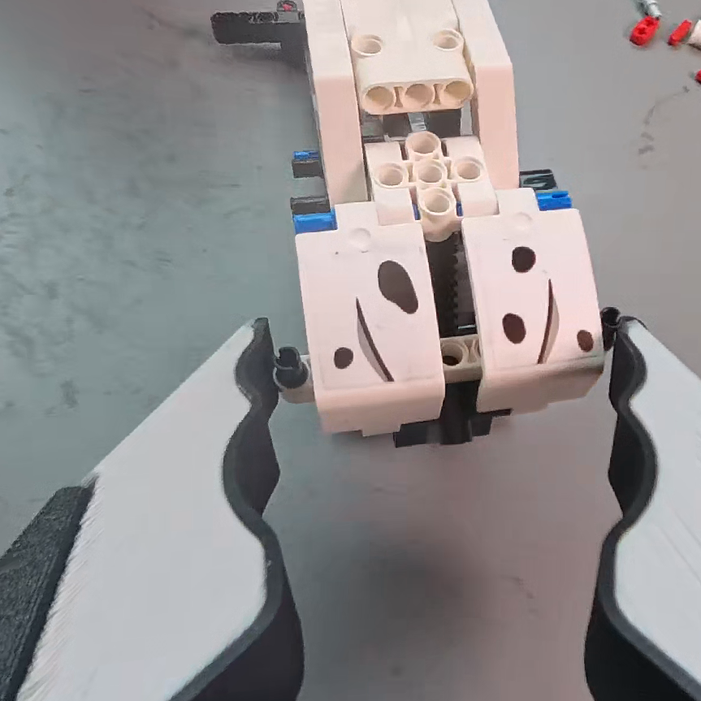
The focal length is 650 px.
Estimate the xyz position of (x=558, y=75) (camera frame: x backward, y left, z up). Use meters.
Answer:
(-0.263, -0.087, 0.112)

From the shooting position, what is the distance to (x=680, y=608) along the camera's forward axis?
66mm

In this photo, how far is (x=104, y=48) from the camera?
26.7 cm

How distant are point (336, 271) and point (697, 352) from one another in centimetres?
14.2

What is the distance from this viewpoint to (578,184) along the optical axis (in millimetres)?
236

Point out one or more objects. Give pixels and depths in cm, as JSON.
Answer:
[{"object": "half-built white-and-grey brick truck chassis", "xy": [412, 155], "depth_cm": 13.3}]

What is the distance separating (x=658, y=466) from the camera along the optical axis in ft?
0.283

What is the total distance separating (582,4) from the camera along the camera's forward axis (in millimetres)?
285

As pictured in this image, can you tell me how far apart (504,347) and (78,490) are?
73 millimetres

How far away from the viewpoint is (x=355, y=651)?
163mm

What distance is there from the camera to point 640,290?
0.701 feet

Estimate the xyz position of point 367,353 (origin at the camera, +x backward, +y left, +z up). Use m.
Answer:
(-0.122, -0.004, -0.001)

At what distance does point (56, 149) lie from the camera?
24.3cm
